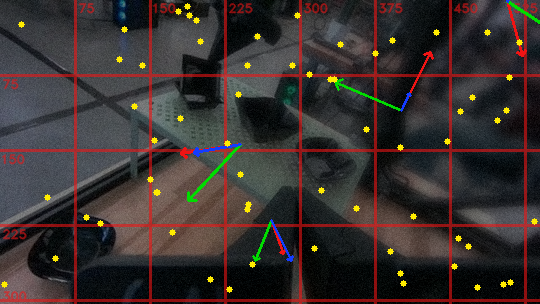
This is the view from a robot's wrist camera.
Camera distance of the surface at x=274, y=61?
Approx. 3828 mm.

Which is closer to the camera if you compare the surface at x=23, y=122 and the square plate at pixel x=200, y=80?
The square plate at pixel x=200, y=80.

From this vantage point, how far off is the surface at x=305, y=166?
Approx. 383 mm.

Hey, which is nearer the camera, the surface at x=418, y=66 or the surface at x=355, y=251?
The surface at x=355, y=251.

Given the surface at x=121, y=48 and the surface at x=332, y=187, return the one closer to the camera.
The surface at x=332, y=187.

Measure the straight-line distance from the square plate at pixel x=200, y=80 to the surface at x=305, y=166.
Approx. 217 mm.

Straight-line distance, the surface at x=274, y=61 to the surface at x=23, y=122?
Approx. 2899 mm.

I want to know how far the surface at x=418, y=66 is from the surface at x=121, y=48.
Approx. 3081 mm.

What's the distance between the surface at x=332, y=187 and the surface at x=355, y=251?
Approx. 328 mm.

